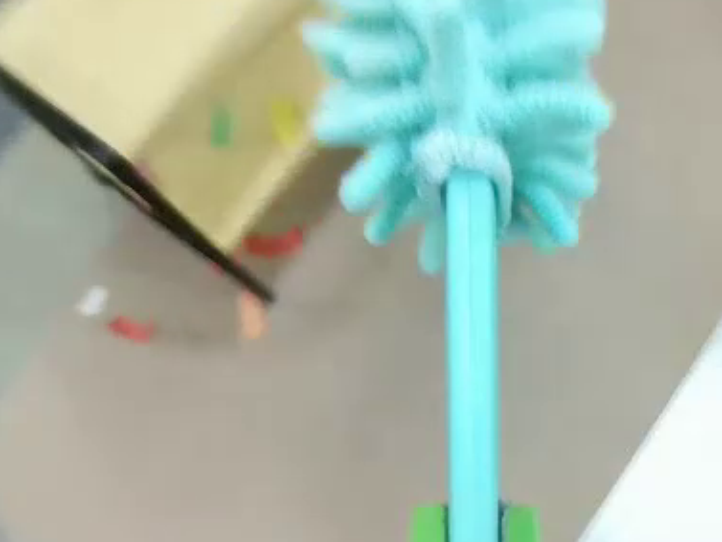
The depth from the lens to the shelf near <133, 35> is 41.4 cm.
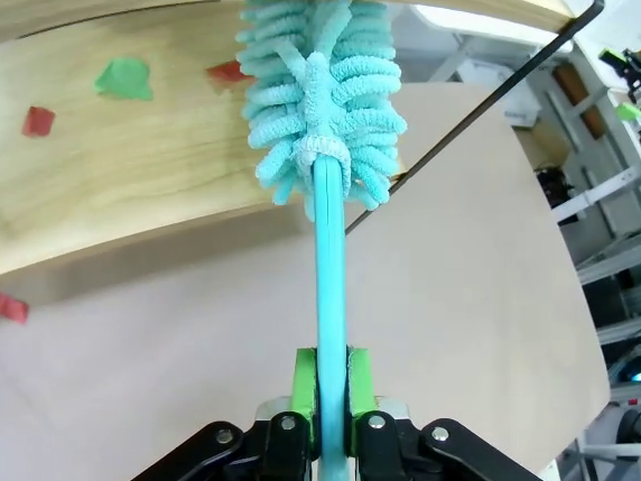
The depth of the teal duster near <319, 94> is 12.7 cm.
